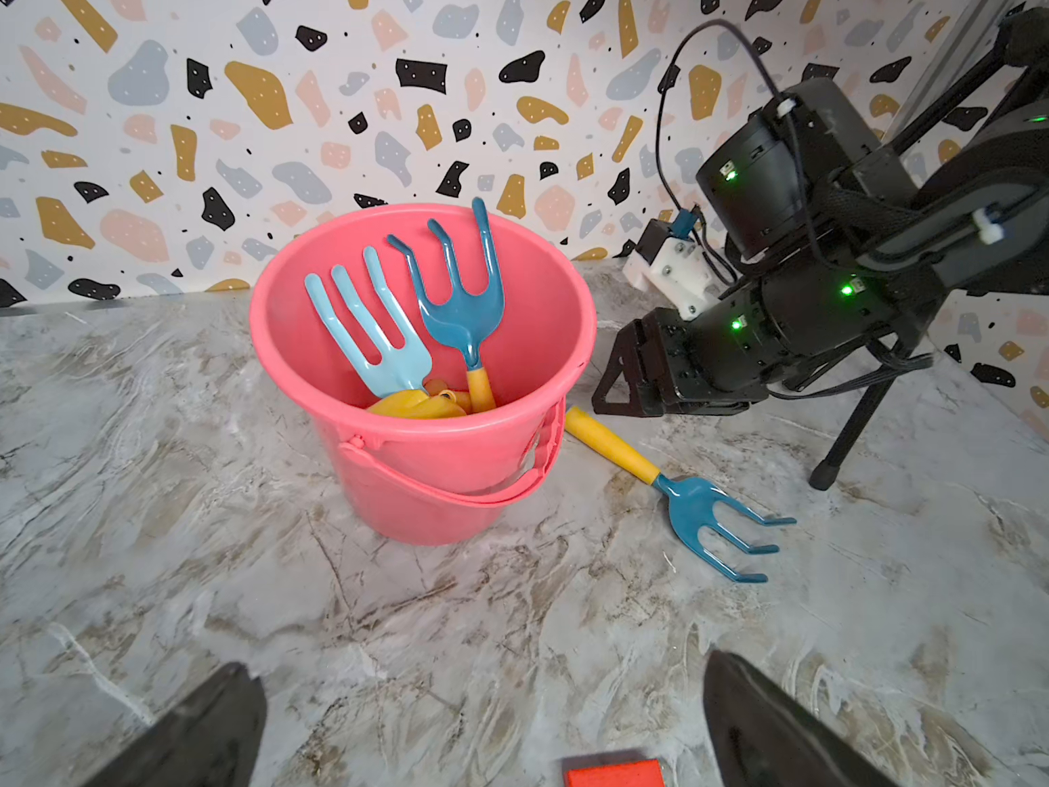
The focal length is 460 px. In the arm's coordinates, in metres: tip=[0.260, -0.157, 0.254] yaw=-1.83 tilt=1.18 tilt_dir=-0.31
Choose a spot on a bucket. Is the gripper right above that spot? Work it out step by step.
Bucket: at (424, 485)
Spot straight below the gripper: (438, 786)
Error right in the image ~ -0.020 m
Error up in the image ~ 0.114 m
Image right, in the arm's axes = (cos(yaw), sin(yaw)) = (cos(-1.83), sin(-1.83)) = (-0.256, -0.967)
Image up, in the arm's axes = (-sin(yaw), cos(yaw)) = (0.967, -0.256)
Move = error right * image right + error up * image up = -0.020 * (-0.256, -0.967) + 0.114 * (0.967, -0.256) = (0.115, -0.010) m
Target = tip + move = (0.260, -0.157) + (0.115, -0.010) = (0.375, -0.167) m
Length of the move = sqrt(0.115**2 + (-0.010)**2) = 0.115 m
Lined up (within 0.02 m)? 0.115 >= 0.02, so no
